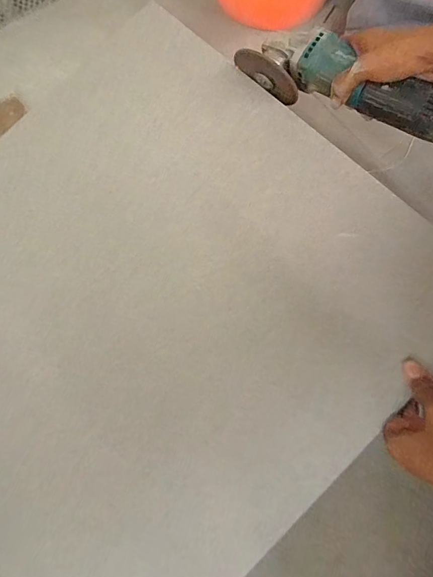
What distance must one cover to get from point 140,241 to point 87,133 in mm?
176

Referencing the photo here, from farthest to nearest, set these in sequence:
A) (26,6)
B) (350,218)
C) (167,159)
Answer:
(26,6) > (167,159) > (350,218)

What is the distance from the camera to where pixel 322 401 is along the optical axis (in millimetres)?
443

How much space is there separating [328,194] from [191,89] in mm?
233

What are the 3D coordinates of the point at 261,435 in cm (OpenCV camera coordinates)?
(5.1, 14.8, 45.5)

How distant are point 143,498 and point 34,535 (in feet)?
0.41

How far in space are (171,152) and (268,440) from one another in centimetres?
35.9

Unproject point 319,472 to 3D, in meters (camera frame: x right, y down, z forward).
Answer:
(0.107, 0.178, 0.436)

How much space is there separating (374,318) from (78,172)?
41.2cm

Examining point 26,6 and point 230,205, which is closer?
point 230,205

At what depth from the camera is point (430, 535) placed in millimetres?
509

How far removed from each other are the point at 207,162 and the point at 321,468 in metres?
0.37

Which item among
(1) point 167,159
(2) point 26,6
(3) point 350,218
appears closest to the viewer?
(3) point 350,218

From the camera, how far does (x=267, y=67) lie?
1.447ft

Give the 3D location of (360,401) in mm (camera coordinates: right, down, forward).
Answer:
(153, 110, 434)

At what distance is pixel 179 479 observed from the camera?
1.539ft

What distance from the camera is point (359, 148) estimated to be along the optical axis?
598 mm

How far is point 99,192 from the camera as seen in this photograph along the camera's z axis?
0.50 meters

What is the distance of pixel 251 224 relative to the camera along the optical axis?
1.527ft

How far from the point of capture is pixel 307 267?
17.72 inches

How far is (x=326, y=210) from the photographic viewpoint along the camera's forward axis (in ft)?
1.47
